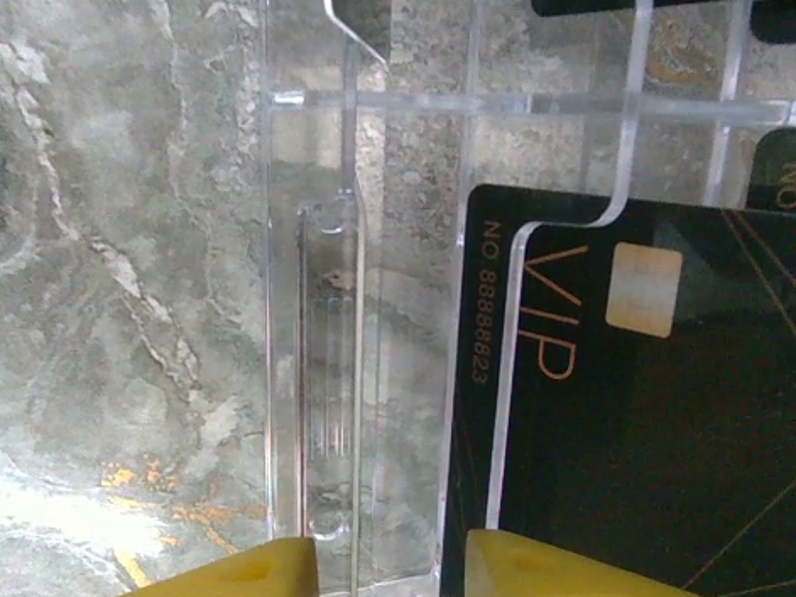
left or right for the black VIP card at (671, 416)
right
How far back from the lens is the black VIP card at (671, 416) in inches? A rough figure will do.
3 inches
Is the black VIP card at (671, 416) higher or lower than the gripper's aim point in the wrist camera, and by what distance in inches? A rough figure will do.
up by 1 inch
